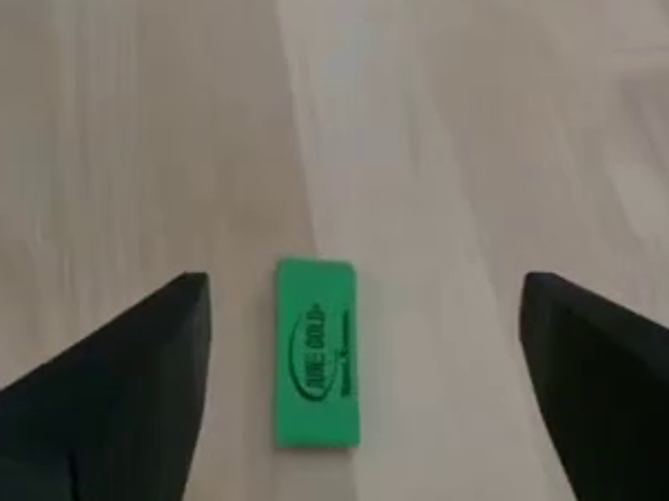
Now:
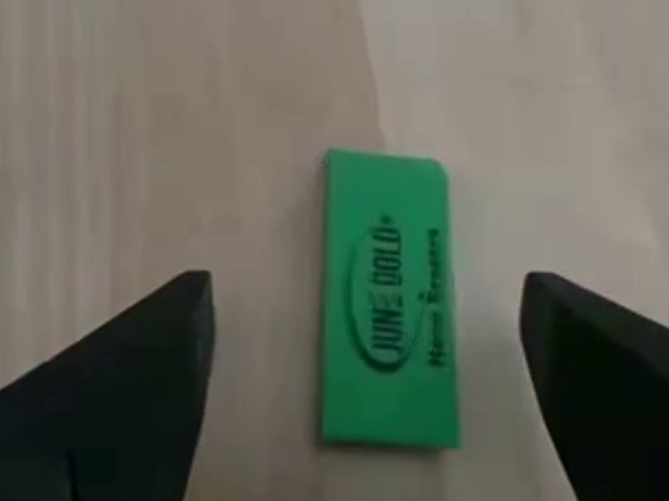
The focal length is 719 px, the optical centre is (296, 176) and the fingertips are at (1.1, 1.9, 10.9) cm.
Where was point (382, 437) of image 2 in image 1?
[313, 441]
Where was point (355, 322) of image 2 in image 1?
[295, 371]
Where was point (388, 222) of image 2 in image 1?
[317, 307]
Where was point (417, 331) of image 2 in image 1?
[334, 375]
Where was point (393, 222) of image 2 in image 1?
[320, 307]
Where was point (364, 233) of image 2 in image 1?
[301, 315]
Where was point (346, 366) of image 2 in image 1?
[290, 399]
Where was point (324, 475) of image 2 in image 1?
[279, 467]
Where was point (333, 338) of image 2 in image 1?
[281, 381]
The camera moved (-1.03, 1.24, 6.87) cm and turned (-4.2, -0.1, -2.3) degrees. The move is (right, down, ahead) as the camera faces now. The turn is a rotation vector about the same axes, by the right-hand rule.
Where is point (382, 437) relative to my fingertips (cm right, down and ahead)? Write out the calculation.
Same point in image 1: (313, 441)
Lens distortion: small
With the camera's turn undone = (313, 441) rotated by (4.2, 0.1, 2.3) degrees = (304, 383)
Disparity in x = 304 - 382 = -78 px
Pixels from centre = 304 - 296 = 8 px
Depth = (focal length × move right - pixels from centre × move ahead) / disparity = (719 × (-1.03) - 8 × 6.87) / (-78) = (-740.57 - 54.96) / (-78) = -795.53 / (-78) = 10.2 cm
Right of the camera = (x - centre x) × depth / focal length = (382 - 296) × 10.2 / 719 = 1.2 cm
Down from the camera = (y - centre y) × depth / focal length = (437 - 176) × 10.2 / 719 = 3.7 cm
Offset = (right, down, depth) - fingertips = (1.2, 3.7, 10.2) - (1.1, 1.9, 10.9) = (0.1, 1.8, -0.7) cm
Would the fingertips close on that exact spot? maybe
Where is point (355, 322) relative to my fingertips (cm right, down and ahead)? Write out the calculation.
Same point in image 1: (295, 371)
Lens distortion: small
With the camera's turn undone = (295, 371) rotated by (4.2, 0.1, 2.3) degrees = (290, 315)
Disparity in x = 290 - 355 = -65 px
Pixels from centre = 290 - 296 = -6 px
Depth = (focal length × move right - pixels from centre × move ahead) / disparity = (719 × (-1.03) - (-6) × 6.87) / (-65) = (-740.57 - (-41.22)) / (-65) = -699.35 / (-65) = 10.8 cm
Right of the camera = (x - centre x) × depth / focal length = (355 - 296) × 10.8 / 719 = 0.9 cm
Down from the camera = (y - centre y) × depth / focal length = (322 - 176) × 10.8 / 719 = 2.2 cm
Offset = (right, down, depth) - fingertips = (0.9, 2.2, 10.8) - (1.1, 1.9, 10.9) = (-0.2, 0.3, -0.1) cm
Would the fingertips close on that exact spot? yes
